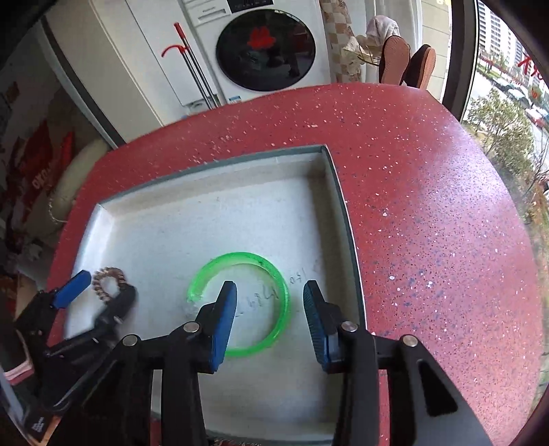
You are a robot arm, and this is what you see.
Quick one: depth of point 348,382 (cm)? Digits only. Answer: 5.0
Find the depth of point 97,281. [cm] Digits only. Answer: 17.3
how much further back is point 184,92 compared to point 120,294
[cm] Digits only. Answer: 79.0
